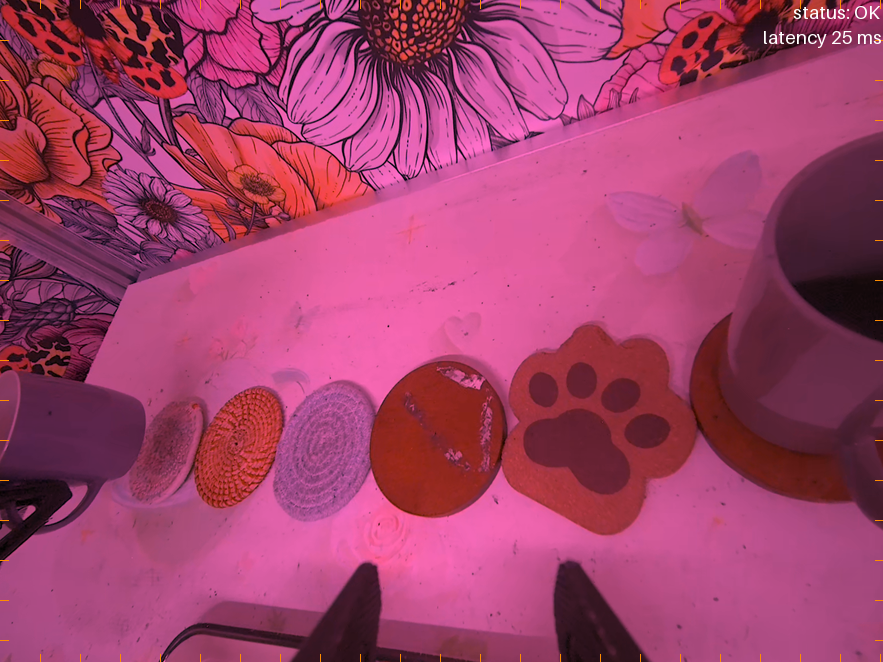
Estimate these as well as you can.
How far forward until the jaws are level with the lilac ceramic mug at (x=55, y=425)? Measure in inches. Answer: 7.4
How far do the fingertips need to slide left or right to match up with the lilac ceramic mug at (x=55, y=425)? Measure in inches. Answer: left 12.4
